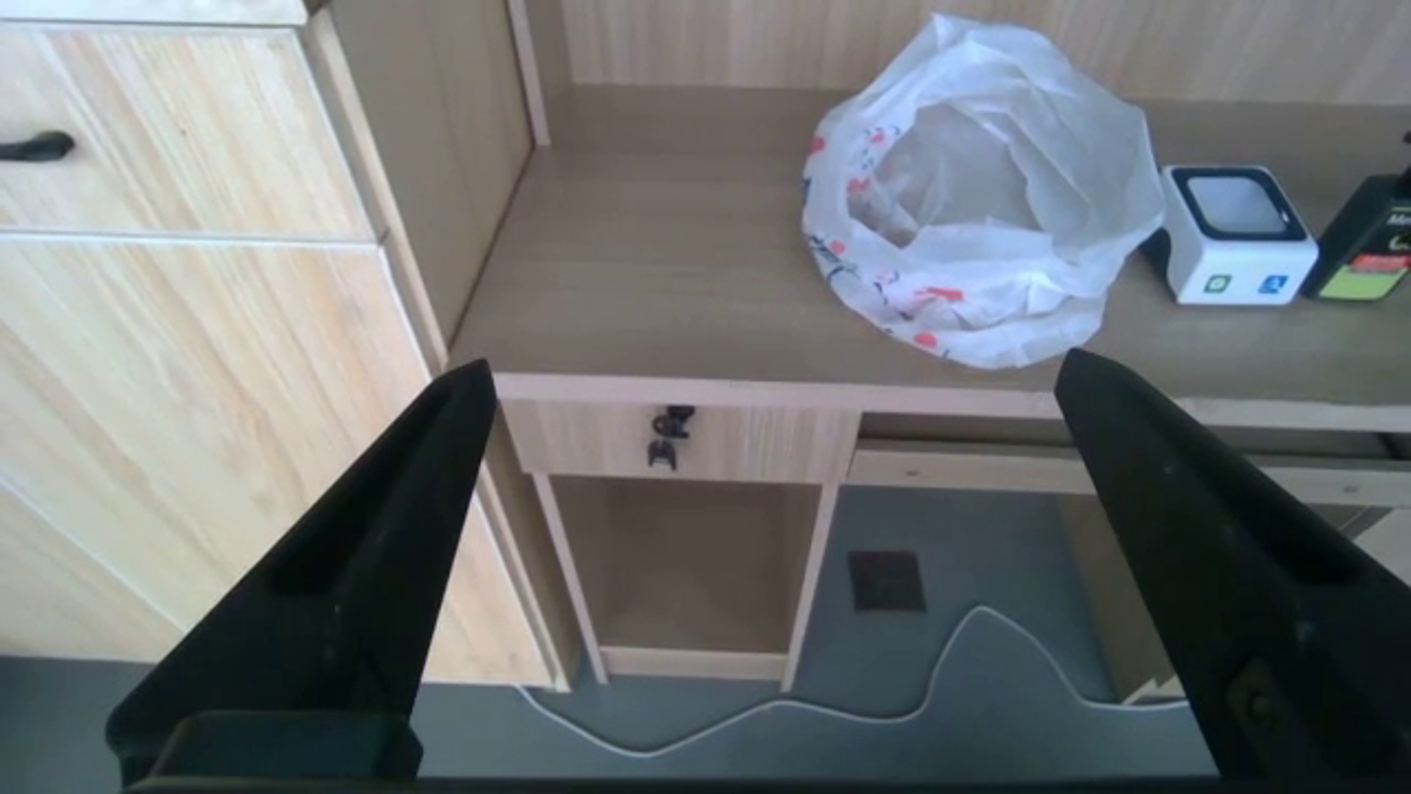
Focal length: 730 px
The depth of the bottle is 569 millimeters.
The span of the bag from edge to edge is 263 millimeters.
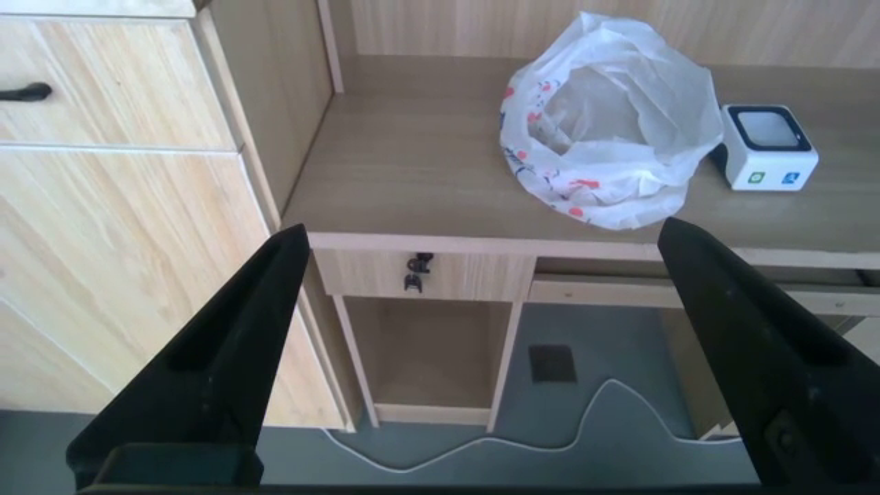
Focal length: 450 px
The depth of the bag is 686 millimeters.
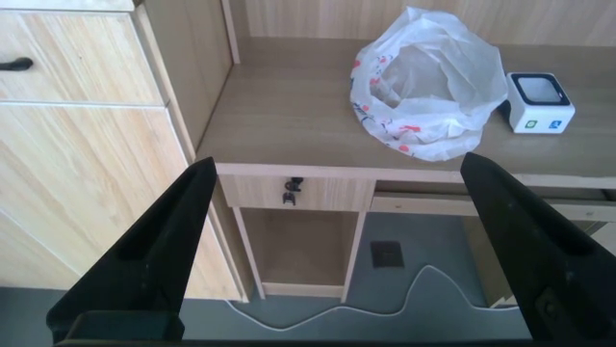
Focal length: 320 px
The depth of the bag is 674 millimeters.
